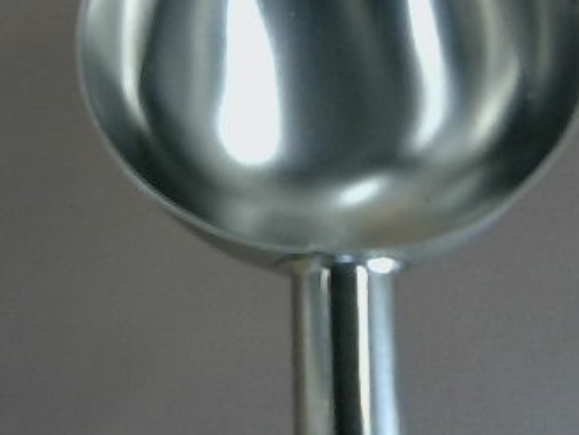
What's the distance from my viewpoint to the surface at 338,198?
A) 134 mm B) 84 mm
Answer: A) 134 mm
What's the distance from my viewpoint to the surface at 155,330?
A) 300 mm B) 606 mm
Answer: A) 300 mm
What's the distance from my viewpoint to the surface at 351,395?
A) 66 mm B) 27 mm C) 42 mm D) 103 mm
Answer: D) 103 mm
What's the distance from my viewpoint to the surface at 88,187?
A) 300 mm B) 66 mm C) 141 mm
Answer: A) 300 mm
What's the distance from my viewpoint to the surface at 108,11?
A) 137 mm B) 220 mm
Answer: A) 137 mm
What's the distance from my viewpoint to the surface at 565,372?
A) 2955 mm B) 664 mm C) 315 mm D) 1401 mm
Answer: C) 315 mm
